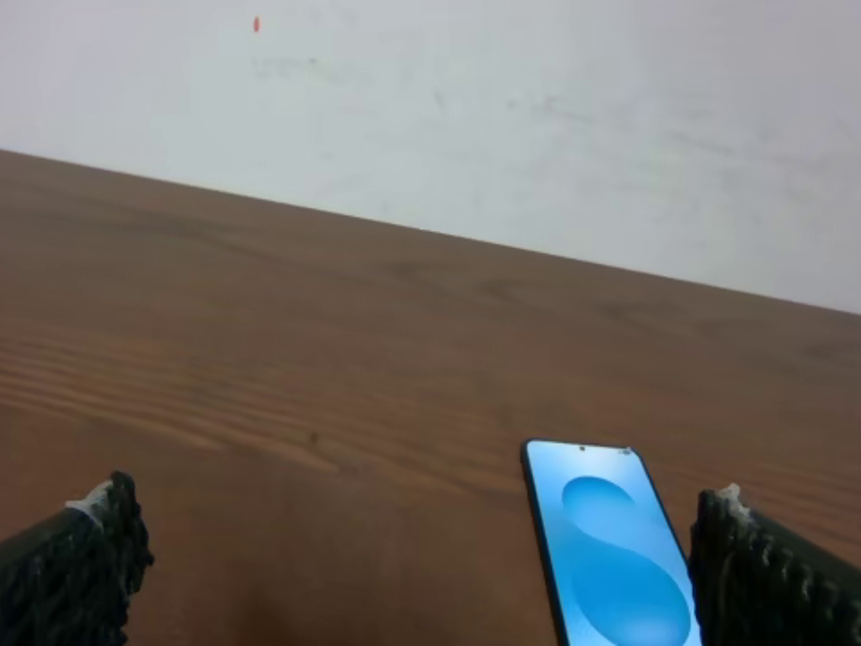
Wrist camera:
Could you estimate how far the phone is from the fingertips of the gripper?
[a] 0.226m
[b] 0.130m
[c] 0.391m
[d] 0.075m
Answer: [a] 0.226m
